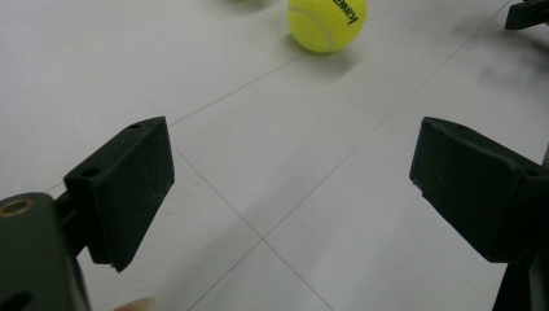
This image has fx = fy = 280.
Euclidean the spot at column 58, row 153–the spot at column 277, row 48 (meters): 0.179
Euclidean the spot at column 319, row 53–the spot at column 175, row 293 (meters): 0.219
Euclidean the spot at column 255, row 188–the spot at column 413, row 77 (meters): 0.195
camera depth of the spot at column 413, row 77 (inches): 10.2
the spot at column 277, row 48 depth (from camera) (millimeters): 247
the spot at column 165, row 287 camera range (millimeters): 122
